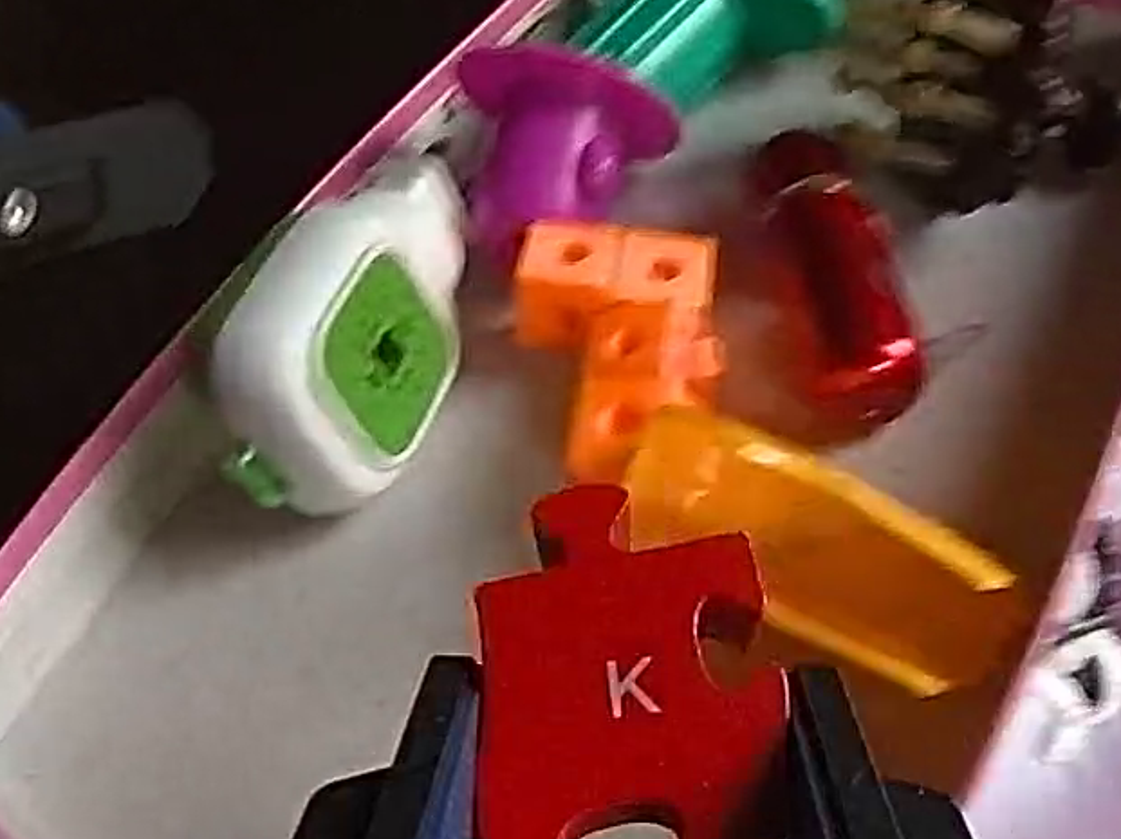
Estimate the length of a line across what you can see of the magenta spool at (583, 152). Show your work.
Physical size ~ 4.6 cm
Opposite edges: (479, 161), (673, 145)
Size in pixels = sqrt((673 - 479)**2 + (161 - 145)**2) = 195 px
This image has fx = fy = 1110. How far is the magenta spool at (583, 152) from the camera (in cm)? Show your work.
Depth = focal length * physical size / size in pixels = 1110 * 4.6 / 195 = 26.2 cm
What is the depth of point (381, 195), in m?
0.23
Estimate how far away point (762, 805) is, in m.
0.11
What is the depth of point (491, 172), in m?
0.25
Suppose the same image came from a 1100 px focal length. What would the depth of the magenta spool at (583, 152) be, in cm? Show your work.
Depth = focal length * physical size / size in pixels = 1100 * 4.6 / 195 = 25.9 cm
